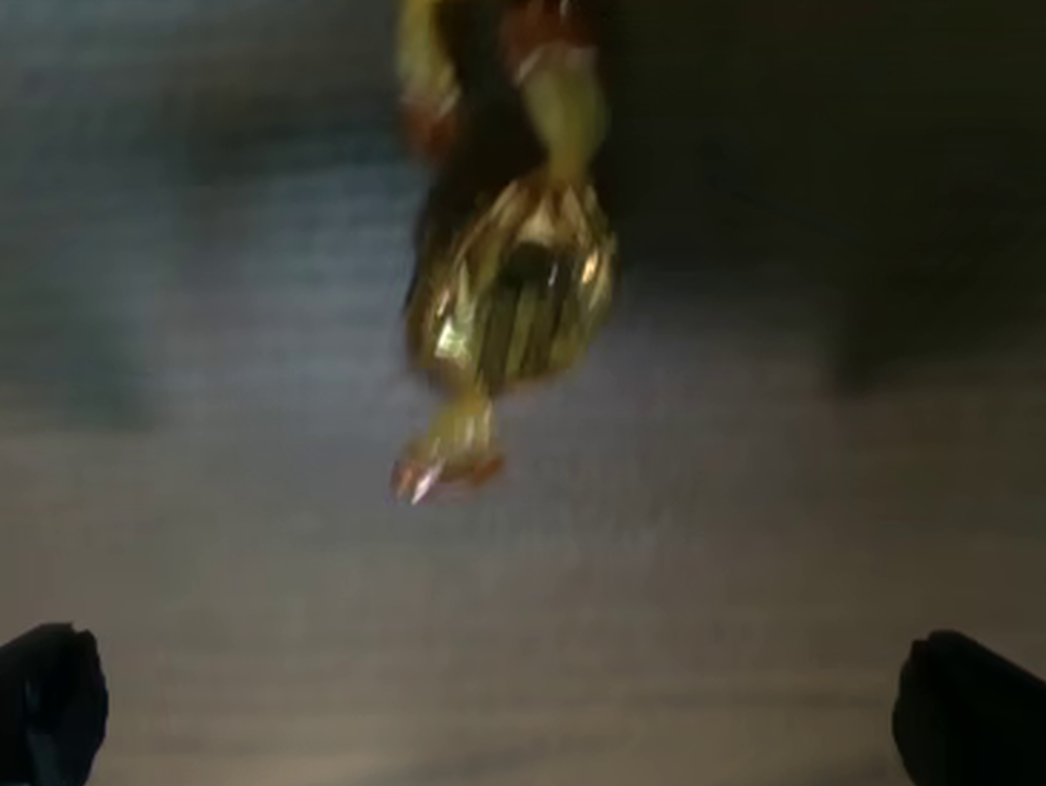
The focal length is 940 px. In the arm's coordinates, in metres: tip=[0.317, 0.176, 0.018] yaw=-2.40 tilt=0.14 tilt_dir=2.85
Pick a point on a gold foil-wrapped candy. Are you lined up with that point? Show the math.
Gold foil-wrapped candy: at (507, 250)
Spot straight below the gripper: (503, 425)
Error right in the picture ≈ -0.001 m
Error up in the picture ≈ 0.035 m
Picture right, in the arm's axes = (cos(yaw), sin(yaw)) = (cos(-2.40), sin(-2.40)) = (-0.737, -0.675)
Picture up, in the arm's axes = (-sin(yaw), cos(yaw)) = (0.675, -0.737)
Move = error right * picture right + error up * picture up = -0.001 * (-0.737, -0.675) + 0.035 * (0.675, -0.737) = (0.024, -0.025) m
Goal = tip + move = (0.317, 0.176) + (0.024, -0.025) = (0.341, 0.151) m
Length of the move = sqrt(0.024^2 + (-0.025)^2) = 0.035 m
Lined up (within 0.02 m)? 0.035 >= 0.02, so no
